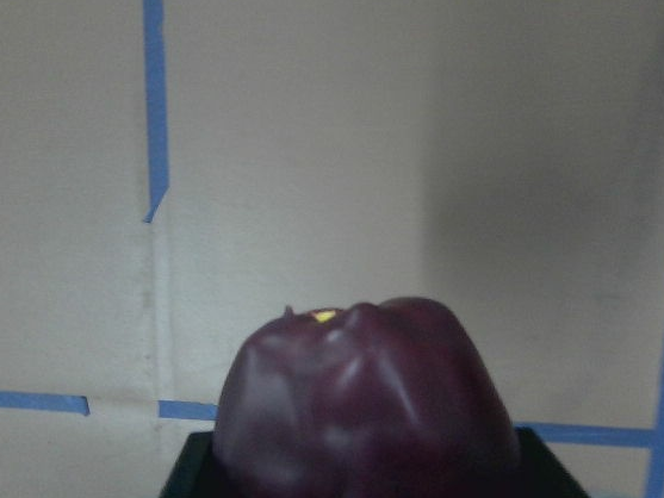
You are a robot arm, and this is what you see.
Query: So how far is the surface at x=482, y=184 from the surface at x=259, y=293? (in centimeters) Return JSON.
Result: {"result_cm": 11.6}
Query: distance from the surface at x=93, y=153 to the surface at x=25, y=319? (in centimeters) Return JSON.
Result: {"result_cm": 9.8}
Query: the depth at the surface at x=482, y=184? (in centimeters) Return JSON.
Result: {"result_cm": 25.0}
